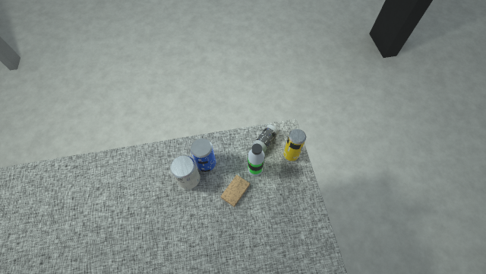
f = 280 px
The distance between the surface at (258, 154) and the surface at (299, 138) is 13.7 cm.
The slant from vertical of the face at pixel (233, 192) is 90°.
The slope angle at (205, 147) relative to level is 0°.
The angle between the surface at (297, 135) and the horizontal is 0°.
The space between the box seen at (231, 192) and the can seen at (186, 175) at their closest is 8.8 cm.
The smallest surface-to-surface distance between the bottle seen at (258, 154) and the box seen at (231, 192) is 3.1 cm.
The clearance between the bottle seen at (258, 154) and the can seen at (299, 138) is 8.4 cm.
